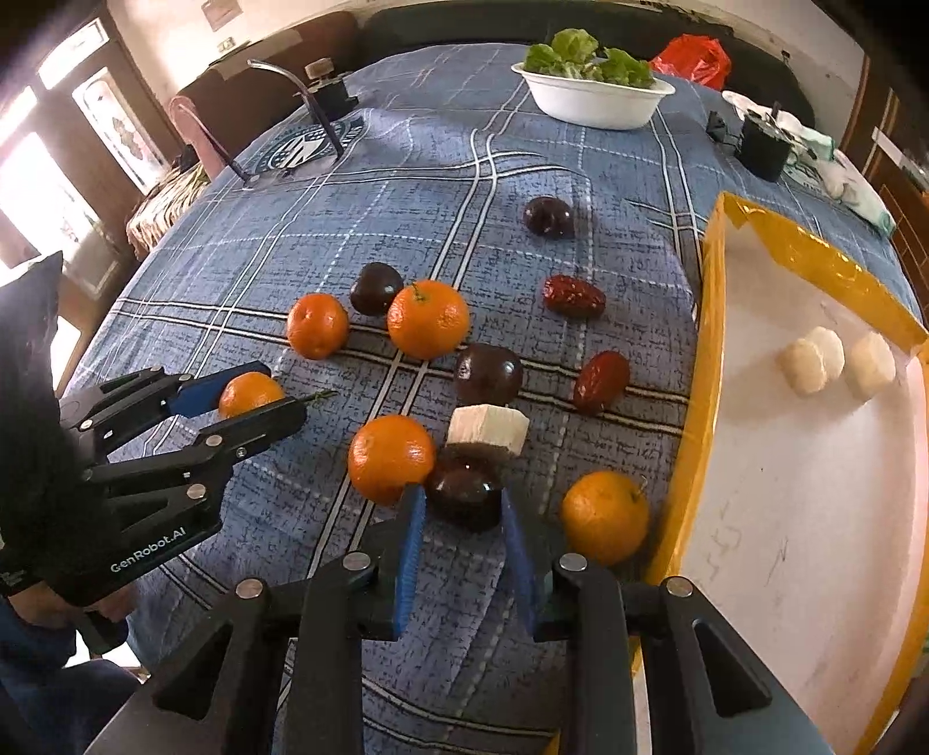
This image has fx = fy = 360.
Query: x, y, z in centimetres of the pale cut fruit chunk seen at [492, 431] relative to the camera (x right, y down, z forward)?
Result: (1.2, 1.1, 12.8)
